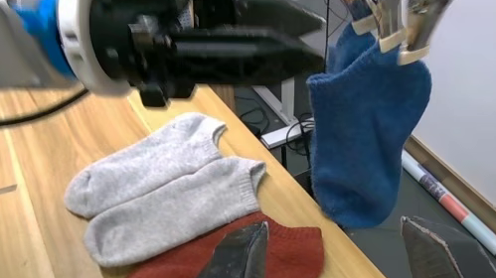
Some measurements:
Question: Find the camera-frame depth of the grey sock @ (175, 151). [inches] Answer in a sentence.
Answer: The estimated depth of the grey sock @ (175, 151) from the camera is 17.5 in.

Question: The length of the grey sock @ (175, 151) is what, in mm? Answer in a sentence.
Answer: The physical length of the grey sock @ (175, 151) comes to roughly 192 mm.

